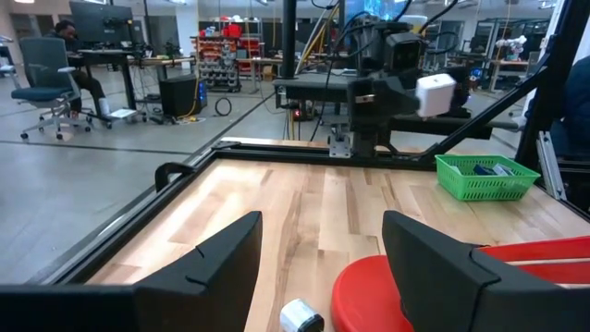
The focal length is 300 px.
**Depth-wise, which is further back, the spot at pixel (456, 283) or the spot at pixel (161, 118)? Return JSON.**
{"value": "spot at pixel (161, 118)"}

**Of the spot at pixel (142, 180) and the spot at pixel (123, 142), which sits deeper in the scene? Return JSON.**
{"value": "spot at pixel (123, 142)"}

**how far away is the spot at pixel (195, 84) from the camera in this shot
[meters] No need to be exact. Return JSON.**
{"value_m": 4.2}

**Between the spot at pixel (235, 97) and the spot at pixel (88, 59), what's closest to the camera? Return JSON.**
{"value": "spot at pixel (88, 59)"}

**Give the 3D distance separating the spot at pixel (88, 59) and the spot at pixel (142, 180). [meters] No need to be exact. Return JSON.**
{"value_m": 2.0}

